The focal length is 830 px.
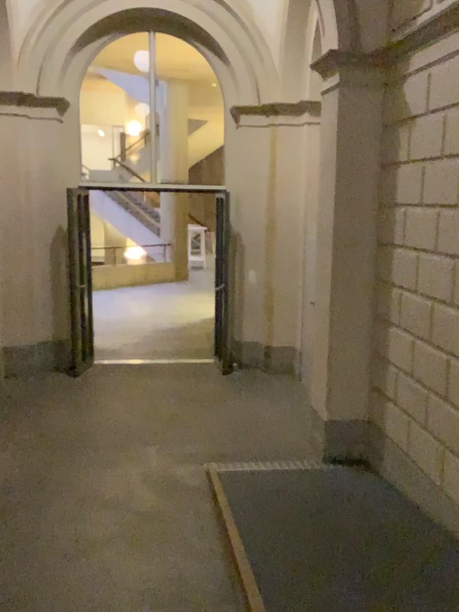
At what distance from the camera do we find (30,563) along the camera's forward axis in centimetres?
456

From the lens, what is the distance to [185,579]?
4.41 meters

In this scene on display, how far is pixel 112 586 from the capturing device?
14.2ft

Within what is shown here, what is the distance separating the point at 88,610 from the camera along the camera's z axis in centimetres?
407

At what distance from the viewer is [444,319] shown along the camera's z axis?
15.7 feet

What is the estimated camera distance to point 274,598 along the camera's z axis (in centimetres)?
365
